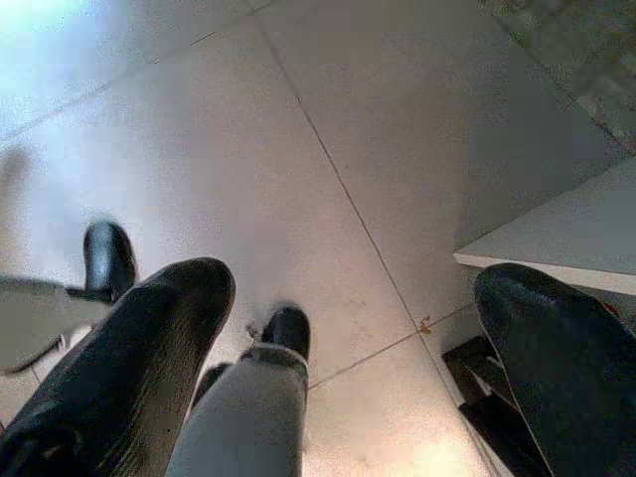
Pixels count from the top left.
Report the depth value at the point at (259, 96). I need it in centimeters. Around 63.1 centimeters
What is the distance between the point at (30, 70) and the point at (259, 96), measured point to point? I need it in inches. Around 14.3 inches
